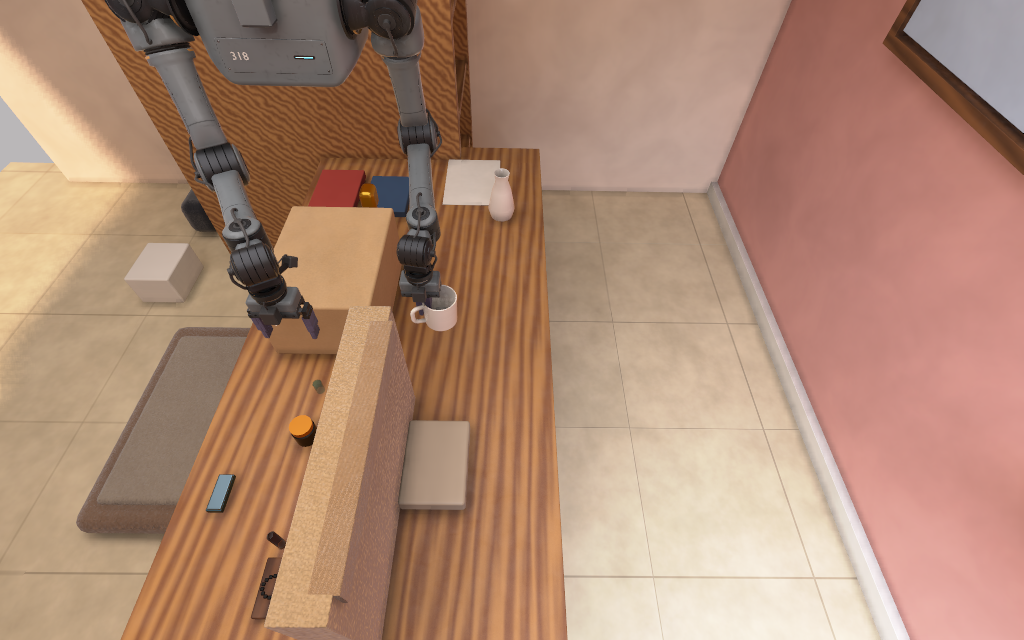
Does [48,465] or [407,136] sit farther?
[48,465]

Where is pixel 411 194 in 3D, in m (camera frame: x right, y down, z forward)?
(-0.241, -0.301, 1.187)

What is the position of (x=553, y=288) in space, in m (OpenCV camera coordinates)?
(0.228, -0.173, 2.713)

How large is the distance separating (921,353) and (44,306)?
388.2cm

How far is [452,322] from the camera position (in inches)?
51.37

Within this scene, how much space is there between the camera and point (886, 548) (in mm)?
1750

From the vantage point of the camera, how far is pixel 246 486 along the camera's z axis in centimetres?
122.7

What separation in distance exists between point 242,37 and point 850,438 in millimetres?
2337

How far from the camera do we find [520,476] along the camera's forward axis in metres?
1.26

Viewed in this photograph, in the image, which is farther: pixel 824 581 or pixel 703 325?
pixel 703 325

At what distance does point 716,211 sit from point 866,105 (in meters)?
1.24

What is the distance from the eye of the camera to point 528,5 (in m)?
2.41

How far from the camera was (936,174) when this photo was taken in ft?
5.14

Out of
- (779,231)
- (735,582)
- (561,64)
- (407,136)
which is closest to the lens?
(407,136)

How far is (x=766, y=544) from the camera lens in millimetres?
1907

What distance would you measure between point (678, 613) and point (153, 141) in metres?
3.68

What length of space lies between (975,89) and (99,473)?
3.31 m

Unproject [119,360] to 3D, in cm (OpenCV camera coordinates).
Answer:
(-187.9, 19.4, 236.7)

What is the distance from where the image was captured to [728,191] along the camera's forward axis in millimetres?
3036

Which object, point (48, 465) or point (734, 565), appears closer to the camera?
point (734, 565)

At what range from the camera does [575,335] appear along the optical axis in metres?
2.52

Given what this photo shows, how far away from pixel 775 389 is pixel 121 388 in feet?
9.98

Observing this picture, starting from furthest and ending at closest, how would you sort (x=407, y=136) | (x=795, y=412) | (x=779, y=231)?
(x=779, y=231) > (x=795, y=412) > (x=407, y=136)
